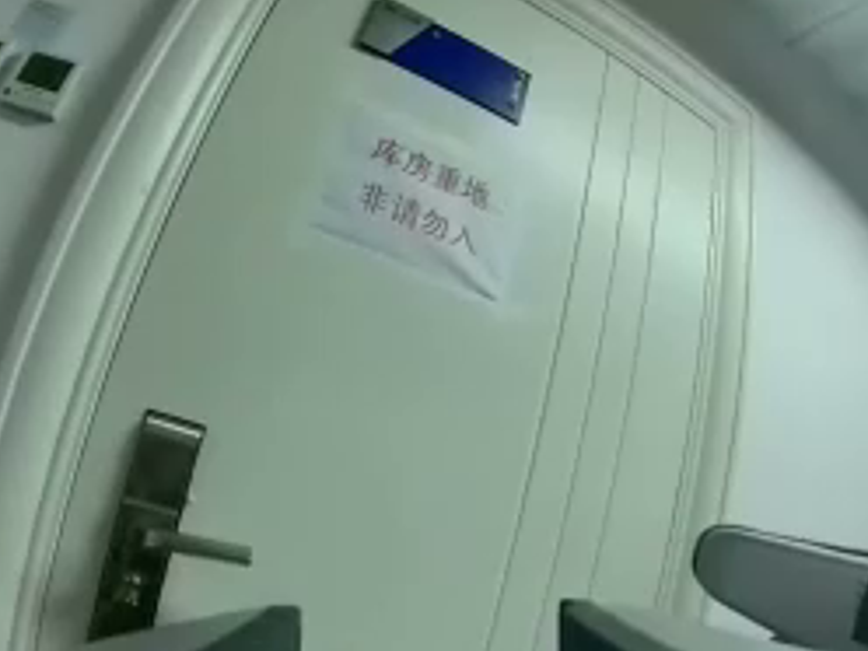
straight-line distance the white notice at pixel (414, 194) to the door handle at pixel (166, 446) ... 46.4cm
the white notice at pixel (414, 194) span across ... 29.5cm
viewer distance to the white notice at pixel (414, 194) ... 72.7cm
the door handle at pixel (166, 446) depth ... 55.7cm
